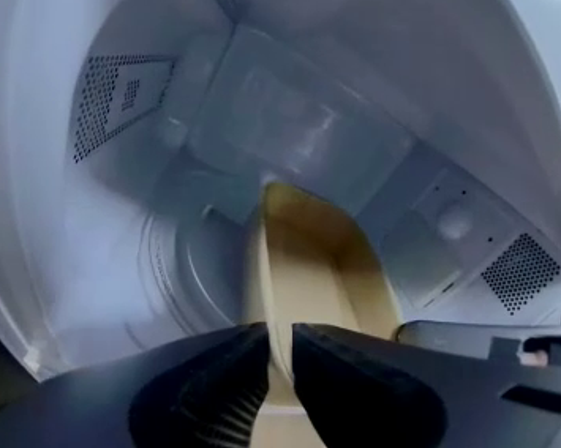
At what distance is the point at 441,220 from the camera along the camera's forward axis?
0.24m

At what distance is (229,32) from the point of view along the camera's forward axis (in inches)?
8.07

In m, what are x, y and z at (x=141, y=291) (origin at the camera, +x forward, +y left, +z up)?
(0.142, 0.091, -0.045)

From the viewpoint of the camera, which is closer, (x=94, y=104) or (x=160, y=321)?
(x=94, y=104)

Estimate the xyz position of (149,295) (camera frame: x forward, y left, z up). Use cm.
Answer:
(14.4, 8.6, -4.8)

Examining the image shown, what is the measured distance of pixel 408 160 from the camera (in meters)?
0.31

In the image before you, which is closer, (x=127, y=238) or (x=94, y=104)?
(x=94, y=104)

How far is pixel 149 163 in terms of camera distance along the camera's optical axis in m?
0.21

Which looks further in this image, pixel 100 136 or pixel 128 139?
pixel 128 139

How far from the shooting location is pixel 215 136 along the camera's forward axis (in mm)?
293

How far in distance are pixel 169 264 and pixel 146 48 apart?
0.15 m

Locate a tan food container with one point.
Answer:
[315, 273]

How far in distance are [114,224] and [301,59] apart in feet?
0.83

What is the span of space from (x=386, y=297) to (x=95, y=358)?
186 millimetres

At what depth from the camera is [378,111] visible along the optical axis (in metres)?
0.28

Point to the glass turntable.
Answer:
(192, 257)

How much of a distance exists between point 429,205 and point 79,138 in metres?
0.33

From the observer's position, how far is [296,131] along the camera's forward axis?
29.9 cm

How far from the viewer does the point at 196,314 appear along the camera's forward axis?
0.15 m
